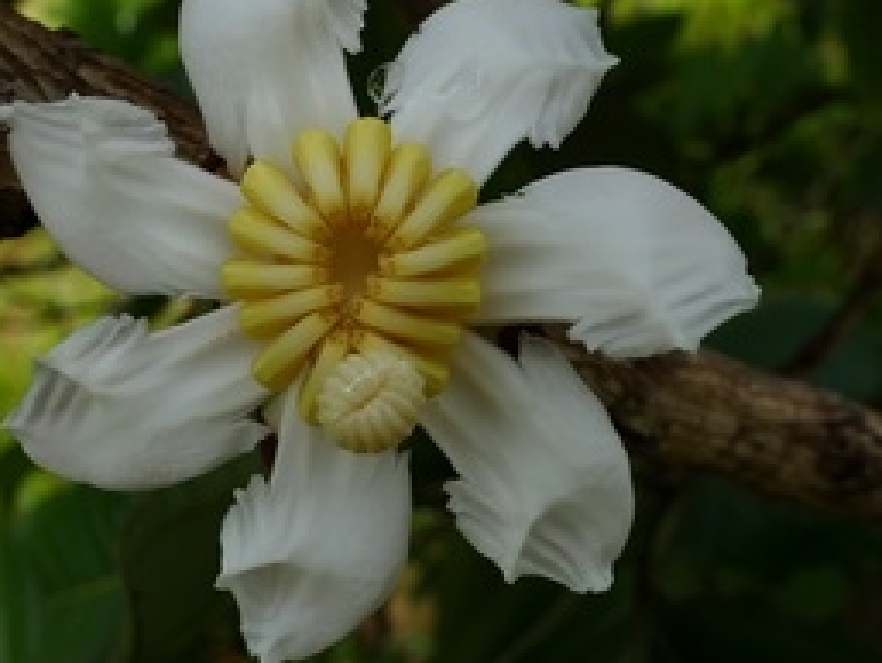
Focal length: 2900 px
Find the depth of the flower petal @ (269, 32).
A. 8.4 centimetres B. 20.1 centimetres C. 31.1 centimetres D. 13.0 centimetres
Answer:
B
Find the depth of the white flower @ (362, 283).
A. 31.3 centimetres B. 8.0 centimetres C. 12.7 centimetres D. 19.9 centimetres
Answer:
D
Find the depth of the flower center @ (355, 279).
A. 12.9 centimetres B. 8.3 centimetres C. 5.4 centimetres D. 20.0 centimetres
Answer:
D
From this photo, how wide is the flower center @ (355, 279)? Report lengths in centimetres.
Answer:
1.7 centimetres
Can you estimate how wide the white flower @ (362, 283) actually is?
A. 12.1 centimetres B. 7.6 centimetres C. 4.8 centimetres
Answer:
C
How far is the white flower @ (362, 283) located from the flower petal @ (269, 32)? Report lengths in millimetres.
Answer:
19 millimetres
